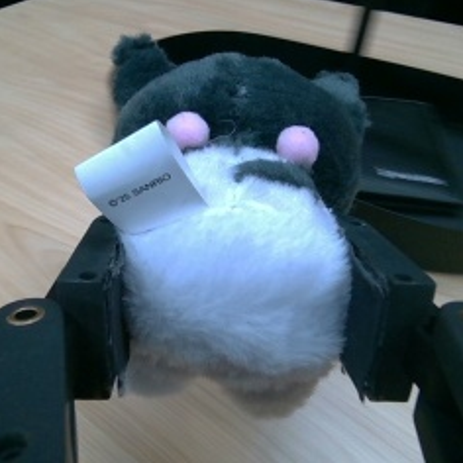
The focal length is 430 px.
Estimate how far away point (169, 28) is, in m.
0.445
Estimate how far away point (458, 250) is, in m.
0.192
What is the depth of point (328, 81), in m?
0.140
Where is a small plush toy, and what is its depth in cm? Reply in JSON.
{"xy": [236, 273], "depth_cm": 7.5}
